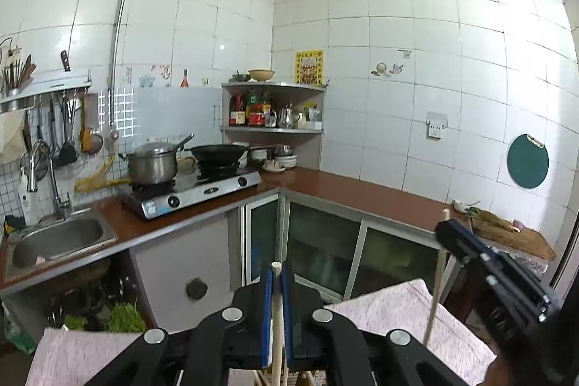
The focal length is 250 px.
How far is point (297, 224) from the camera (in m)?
1.518
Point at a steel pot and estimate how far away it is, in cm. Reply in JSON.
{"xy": [151, 162], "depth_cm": 98.7}
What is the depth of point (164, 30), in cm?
111.9
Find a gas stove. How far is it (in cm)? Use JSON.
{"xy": [203, 184], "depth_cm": 115.4}
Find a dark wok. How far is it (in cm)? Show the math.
Location: (226, 153)
Edges: (193, 155), (242, 155)
Apparent size = 242 - 193 = 49 px
Actual size ≈ 27.6 cm
Distance = focal length · actual size / apparent size = 250 · 27.6 / 49 = 140.8 cm
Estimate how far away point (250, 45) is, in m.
1.685
